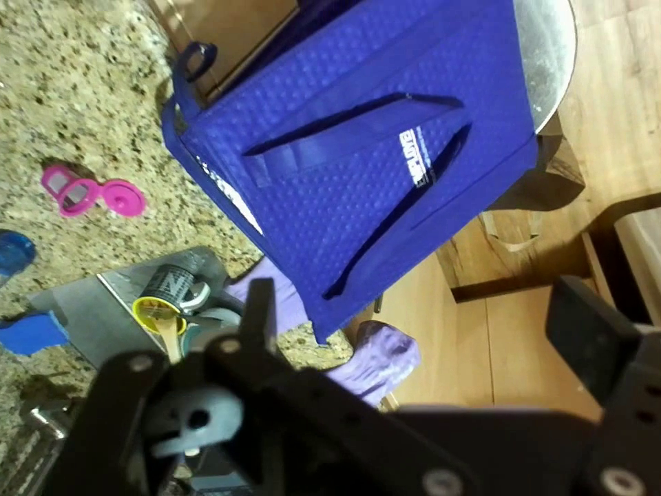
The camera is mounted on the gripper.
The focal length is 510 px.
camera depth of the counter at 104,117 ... 21.6 in
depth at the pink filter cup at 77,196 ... 23.4 in
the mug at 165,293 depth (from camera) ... 26.5 in
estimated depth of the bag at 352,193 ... 19.8 in
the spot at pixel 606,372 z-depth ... 5.2 in
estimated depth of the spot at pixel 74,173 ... 23.6 in
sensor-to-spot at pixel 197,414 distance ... 4.4 in
